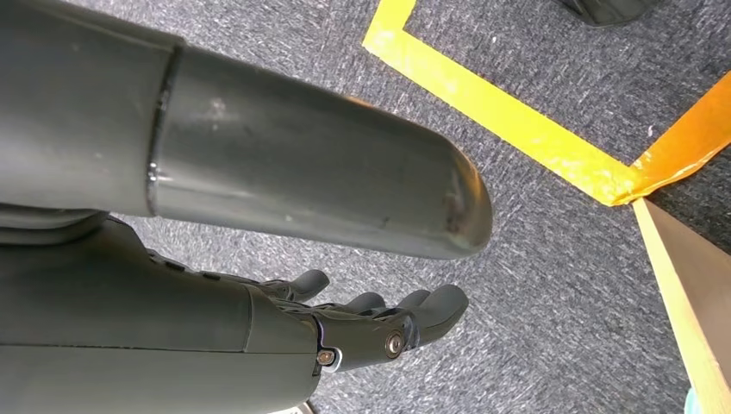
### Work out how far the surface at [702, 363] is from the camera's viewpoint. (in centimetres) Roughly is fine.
Approximately 19 centimetres

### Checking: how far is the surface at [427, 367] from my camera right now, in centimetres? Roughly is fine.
Approximately 75 centimetres

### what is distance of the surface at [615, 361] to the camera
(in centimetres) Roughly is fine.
Approximately 57 centimetres

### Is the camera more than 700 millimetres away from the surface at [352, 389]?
Yes

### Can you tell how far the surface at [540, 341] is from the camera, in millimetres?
Approximately 623 millimetres

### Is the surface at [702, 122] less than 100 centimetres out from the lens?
Yes

